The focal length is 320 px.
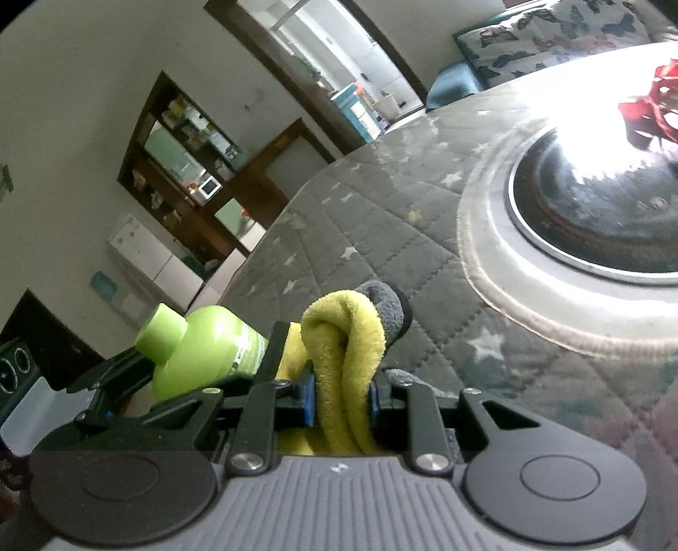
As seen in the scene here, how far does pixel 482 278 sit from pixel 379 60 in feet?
14.209

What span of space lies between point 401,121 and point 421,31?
1.889m

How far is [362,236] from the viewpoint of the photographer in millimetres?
319

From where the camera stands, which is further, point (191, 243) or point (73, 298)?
point (191, 243)

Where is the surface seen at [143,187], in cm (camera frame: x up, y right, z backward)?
(144.1, -262.3, -349.3)

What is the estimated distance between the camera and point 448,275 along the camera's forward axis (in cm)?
20.2

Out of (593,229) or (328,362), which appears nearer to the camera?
(328,362)

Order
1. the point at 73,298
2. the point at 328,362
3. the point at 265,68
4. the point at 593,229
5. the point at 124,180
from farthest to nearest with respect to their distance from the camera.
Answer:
1. the point at 124,180
2. the point at 73,298
3. the point at 265,68
4. the point at 593,229
5. the point at 328,362

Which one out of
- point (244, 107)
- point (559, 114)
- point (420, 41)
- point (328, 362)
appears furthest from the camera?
point (244, 107)

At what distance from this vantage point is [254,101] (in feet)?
6.870

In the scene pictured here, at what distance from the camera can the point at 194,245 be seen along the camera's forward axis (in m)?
4.055

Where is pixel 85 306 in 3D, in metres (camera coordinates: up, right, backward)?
(-0.151, -3.122, -2.966)

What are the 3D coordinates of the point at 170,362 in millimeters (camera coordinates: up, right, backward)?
(-37, -90, -150)

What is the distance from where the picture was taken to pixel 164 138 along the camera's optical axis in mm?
3192

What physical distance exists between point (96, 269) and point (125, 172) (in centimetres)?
132.5

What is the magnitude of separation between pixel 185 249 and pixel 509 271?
15.004 ft

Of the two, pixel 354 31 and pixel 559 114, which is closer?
pixel 559 114

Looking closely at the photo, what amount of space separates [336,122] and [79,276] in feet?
11.308

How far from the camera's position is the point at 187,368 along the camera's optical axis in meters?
0.145

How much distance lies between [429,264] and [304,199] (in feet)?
1.372

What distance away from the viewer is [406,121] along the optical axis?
3059 mm

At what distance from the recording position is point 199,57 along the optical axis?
1.825m

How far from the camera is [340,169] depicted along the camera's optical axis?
1.879 ft
